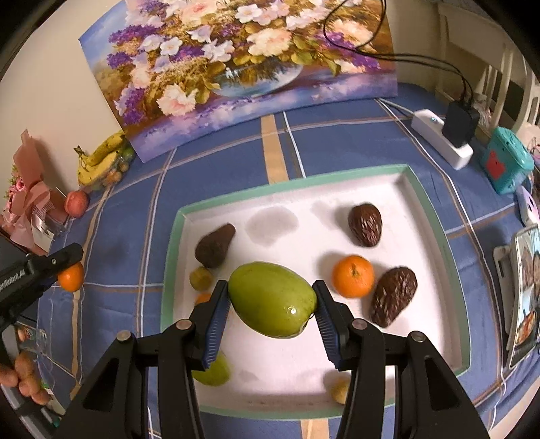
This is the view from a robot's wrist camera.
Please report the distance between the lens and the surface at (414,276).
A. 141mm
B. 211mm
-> A
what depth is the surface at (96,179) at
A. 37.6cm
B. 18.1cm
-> A
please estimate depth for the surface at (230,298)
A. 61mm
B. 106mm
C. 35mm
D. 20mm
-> B
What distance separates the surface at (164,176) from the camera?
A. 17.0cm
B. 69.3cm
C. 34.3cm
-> C
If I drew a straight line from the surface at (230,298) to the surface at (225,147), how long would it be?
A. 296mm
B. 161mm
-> A
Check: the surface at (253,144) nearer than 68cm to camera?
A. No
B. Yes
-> B
